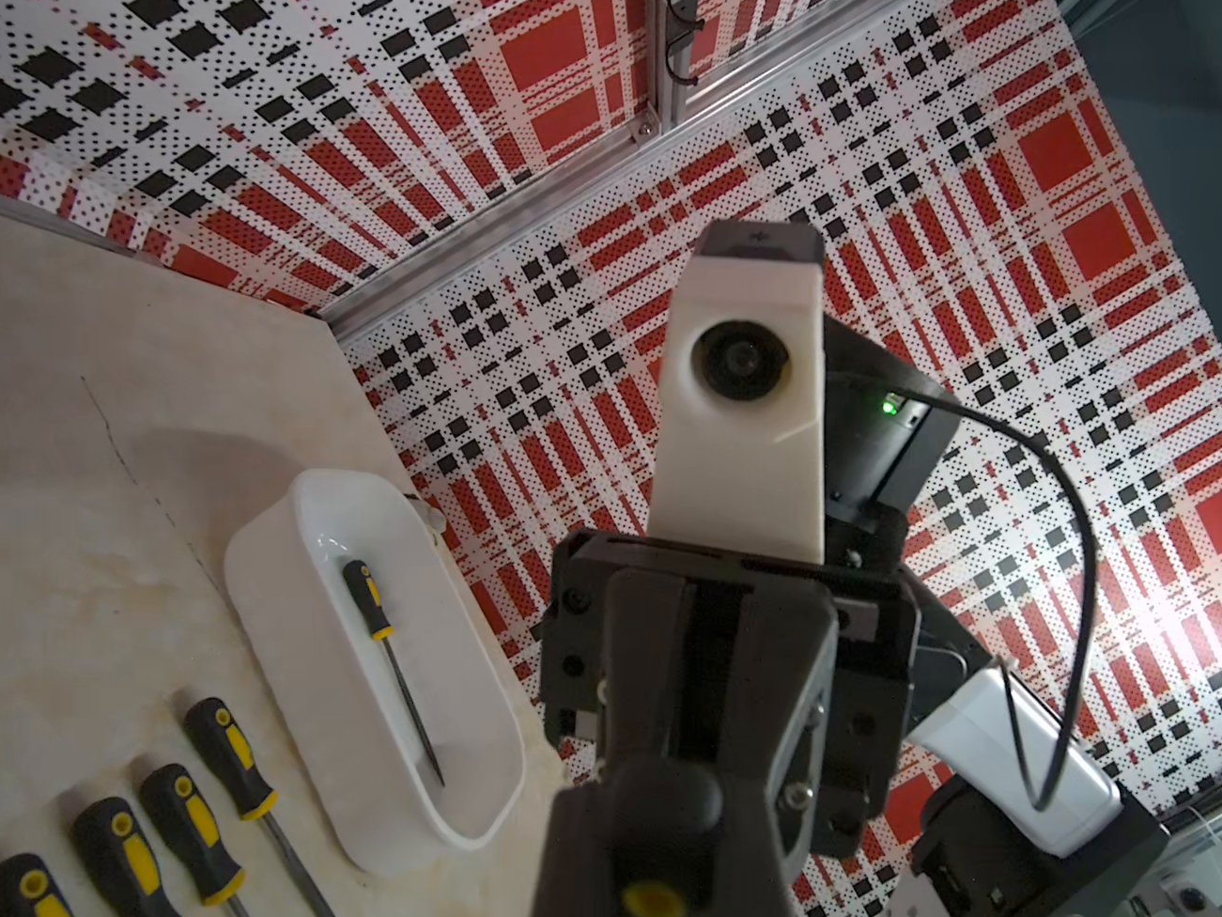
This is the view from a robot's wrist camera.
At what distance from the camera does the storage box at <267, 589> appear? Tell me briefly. 14.7 in.
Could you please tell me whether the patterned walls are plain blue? No, the walls have a red, black and white checked pattern.
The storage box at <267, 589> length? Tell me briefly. 8.9 in, roughly.
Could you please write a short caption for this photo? A robot gripper hovers near a white container and a row of black and yellow screwdrivers.
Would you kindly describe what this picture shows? The picture shows a black and cream robot gripper over a beige surface, with a white open container holding one screwdriver, several more black and yellow-handled tools beside it, and red, black and white patterned panels behind.
